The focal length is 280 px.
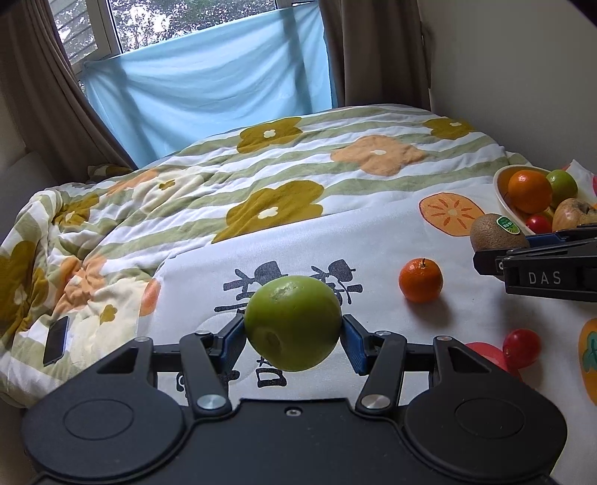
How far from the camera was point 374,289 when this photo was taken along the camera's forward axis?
0.23 m

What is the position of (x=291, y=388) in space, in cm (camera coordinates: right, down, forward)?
(-0.2, 9.1, 18.2)

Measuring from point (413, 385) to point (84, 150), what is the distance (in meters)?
1.75

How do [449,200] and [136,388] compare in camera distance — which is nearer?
[136,388]

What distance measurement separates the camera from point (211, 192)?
0.82 meters

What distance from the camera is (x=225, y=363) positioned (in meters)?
0.10

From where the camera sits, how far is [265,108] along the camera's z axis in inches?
52.87

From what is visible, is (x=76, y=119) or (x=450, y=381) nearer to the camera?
(x=450, y=381)

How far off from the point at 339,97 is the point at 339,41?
32.9 centimetres

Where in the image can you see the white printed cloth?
[336,239]

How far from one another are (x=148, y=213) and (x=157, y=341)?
0.71m

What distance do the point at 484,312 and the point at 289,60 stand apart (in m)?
1.50

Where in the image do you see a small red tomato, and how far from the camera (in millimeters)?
[521, 345], 139 millimeters

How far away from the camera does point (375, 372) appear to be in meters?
0.08

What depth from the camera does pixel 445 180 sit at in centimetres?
64.1

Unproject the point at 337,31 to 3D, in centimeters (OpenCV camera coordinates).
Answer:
(21.7, -113.3, 102.9)

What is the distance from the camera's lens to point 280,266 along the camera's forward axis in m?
0.27

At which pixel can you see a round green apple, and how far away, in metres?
(293, 323), 0.120 metres

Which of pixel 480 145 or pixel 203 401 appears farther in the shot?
pixel 480 145

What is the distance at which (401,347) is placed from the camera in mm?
90
